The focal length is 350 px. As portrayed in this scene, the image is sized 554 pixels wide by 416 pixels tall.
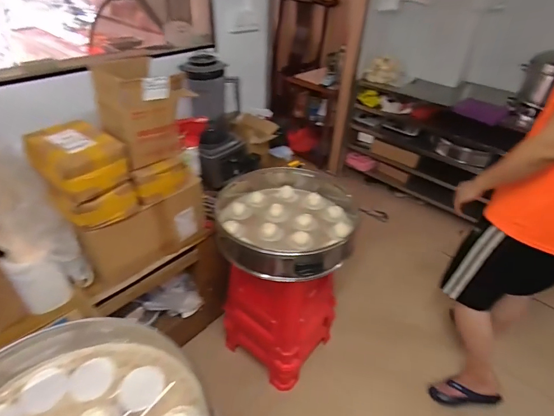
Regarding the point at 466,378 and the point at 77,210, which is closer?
the point at 77,210

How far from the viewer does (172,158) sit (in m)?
1.11

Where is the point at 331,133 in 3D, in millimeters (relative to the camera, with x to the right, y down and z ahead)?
(424, -579, 2695)

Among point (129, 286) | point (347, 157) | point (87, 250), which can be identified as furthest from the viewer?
point (347, 157)

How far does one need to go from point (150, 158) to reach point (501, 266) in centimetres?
120.6

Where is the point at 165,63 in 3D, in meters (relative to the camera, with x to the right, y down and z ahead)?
(-0.418, -0.541, 1.294)

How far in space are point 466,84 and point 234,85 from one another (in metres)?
1.79

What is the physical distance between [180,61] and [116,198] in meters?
0.65

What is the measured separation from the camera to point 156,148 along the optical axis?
104.6cm

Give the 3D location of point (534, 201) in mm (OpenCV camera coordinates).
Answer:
(780, -19, 1046)

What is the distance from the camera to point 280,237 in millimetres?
1217

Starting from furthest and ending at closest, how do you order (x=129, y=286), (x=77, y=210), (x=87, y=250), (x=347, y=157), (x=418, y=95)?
1. (x=347, y=157)
2. (x=418, y=95)
3. (x=129, y=286)
4. (x=87, y=250)
5. (x=77, y=210)

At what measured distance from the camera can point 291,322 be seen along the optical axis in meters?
1.30

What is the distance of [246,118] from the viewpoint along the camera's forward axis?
5.628 feet

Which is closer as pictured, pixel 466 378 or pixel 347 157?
pixel 466 378

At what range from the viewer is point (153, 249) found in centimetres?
122.5

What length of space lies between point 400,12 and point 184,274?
2283mm

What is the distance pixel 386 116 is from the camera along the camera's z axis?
8.231 ft

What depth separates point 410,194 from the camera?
8.734ft

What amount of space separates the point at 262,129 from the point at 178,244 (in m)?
0.73

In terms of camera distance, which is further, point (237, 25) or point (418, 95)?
point (418, 95)

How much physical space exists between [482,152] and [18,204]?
7.859ft

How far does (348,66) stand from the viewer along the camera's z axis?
2447 millimetres
